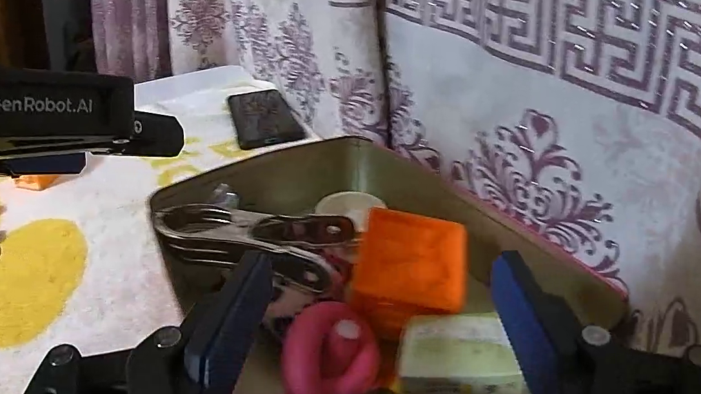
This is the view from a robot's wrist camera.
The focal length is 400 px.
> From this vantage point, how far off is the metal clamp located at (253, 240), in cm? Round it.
Somewhere near 19cm.
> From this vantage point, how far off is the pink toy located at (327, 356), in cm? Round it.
Somewhere near 16cm.
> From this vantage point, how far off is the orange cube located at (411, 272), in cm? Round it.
Somewhere near 18cm.
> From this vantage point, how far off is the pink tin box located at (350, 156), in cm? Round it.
Somewhere near 32cm.
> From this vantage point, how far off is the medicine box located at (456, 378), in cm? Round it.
Somewhere near 13cm.
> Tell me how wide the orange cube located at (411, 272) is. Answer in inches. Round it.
I'd estimate 2in.
